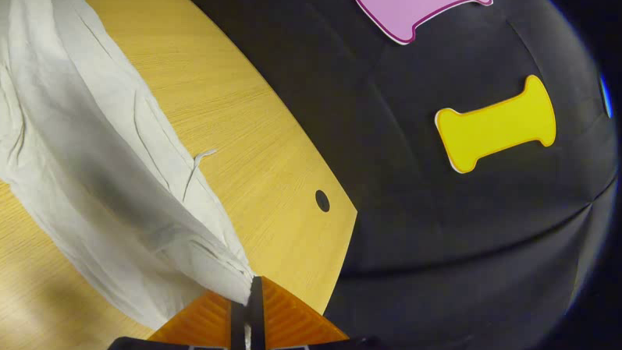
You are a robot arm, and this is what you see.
depth reading for pixel (x=415, y=227) (mm) = 626
range to pixel (x=183, y=58) (mm) = 399
est. distance pixel (x=183, y=58) to pixel (x=389, y=134) (mm) = 467
closer: pixel (x=234, y=202) or pixel (x=318, y=245) = pixel (x=234, y=202)
measured depth of pixel (x=389, y=134) (mm) = 534
viewer distance to pixel (x=241, y=38) (mm) = 524
